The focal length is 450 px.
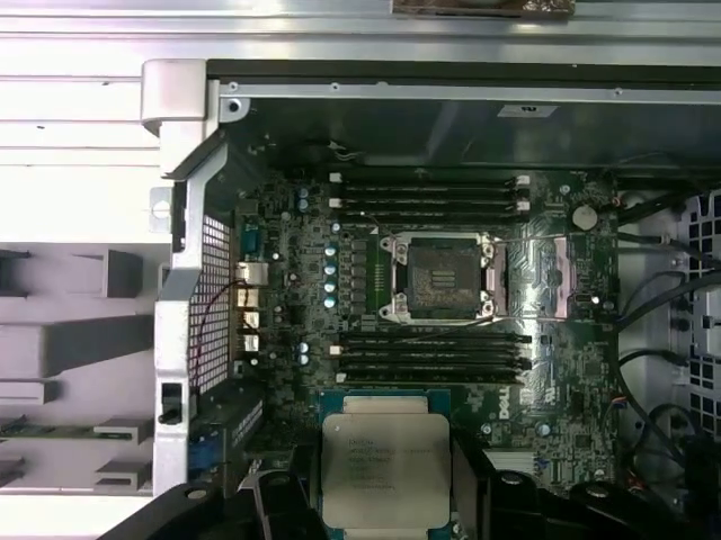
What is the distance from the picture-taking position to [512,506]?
9.8cm

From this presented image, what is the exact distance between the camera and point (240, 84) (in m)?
0.218

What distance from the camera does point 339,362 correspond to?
349 millimetres

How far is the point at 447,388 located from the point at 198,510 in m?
0.285

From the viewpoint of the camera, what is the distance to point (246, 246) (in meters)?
0.355

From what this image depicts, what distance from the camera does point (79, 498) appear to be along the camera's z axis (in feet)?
1.222

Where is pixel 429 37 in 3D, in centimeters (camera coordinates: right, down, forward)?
(6.2, -21.1, 39.2)

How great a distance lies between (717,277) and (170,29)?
471 mm

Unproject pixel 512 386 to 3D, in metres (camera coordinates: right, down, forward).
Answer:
(0.123, 0.090, 0.359)

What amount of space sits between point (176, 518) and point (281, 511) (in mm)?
21

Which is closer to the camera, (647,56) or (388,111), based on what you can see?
(388,111)

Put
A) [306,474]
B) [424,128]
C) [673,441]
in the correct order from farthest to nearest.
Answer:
[673,441] → [424,128] → [306,474]

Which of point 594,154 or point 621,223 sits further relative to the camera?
point 621,223

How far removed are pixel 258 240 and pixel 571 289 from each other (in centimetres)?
25.8

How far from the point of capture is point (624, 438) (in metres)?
0.368

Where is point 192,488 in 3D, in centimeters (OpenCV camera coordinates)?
(-3.9, 4.9, 10.2)

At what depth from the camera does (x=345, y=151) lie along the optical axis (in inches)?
13.13

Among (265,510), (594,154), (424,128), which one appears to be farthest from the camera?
(594,154)

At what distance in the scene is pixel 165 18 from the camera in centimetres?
39.3

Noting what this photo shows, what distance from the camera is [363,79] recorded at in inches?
8.56

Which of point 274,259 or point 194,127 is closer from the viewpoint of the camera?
point 194,127

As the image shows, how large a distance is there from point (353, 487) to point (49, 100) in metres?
0.432

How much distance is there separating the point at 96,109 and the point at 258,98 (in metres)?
0.257
